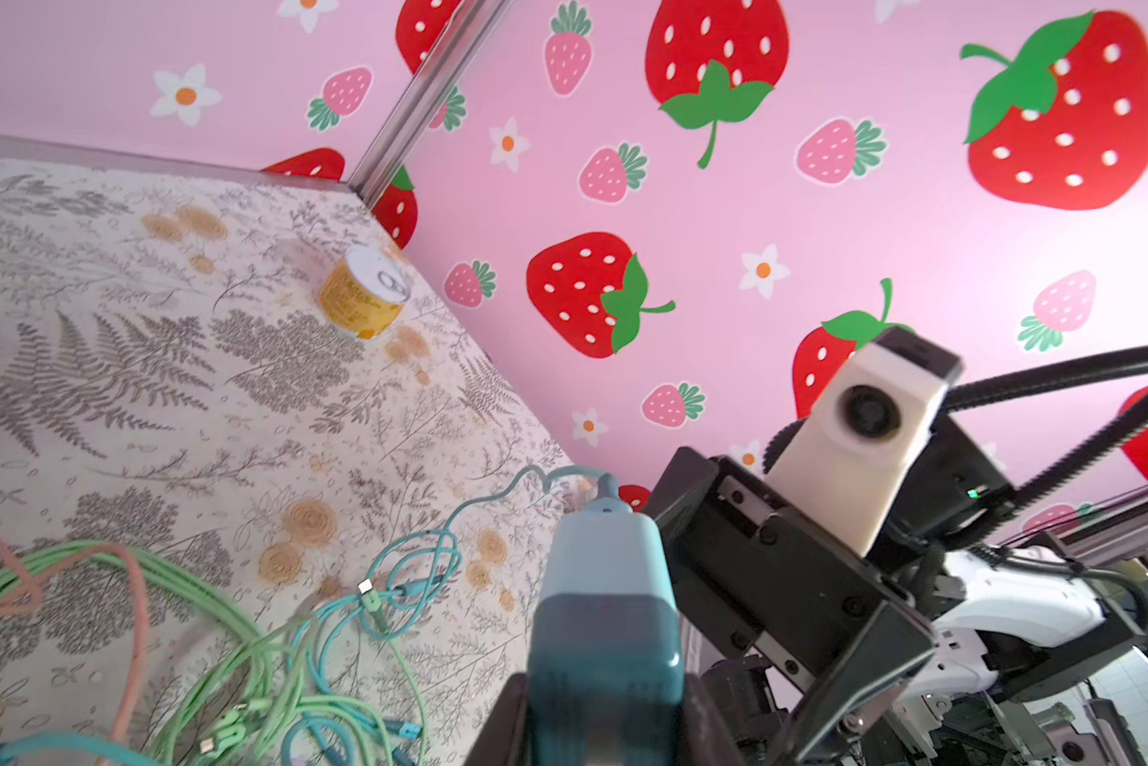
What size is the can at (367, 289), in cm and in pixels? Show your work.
Actual size: about 9.1 cm
Endpoints: (340, 327), (390, 259)
Apparent size = sqrt((390 - 340)^2 + (327 - 259)^2) = 84 px
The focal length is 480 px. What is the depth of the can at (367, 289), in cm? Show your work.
Depth = focal length * actual size / apparent size = 480 * 9.1 / 84 = 52.0 cm
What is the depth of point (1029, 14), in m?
0.503
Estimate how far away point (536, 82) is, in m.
0.650
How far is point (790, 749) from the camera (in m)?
0.139
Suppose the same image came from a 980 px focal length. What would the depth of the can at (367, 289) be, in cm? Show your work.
Depth = focal length * actual size / apparent size = 980 * 9.1 / 84 = 106.2 cm
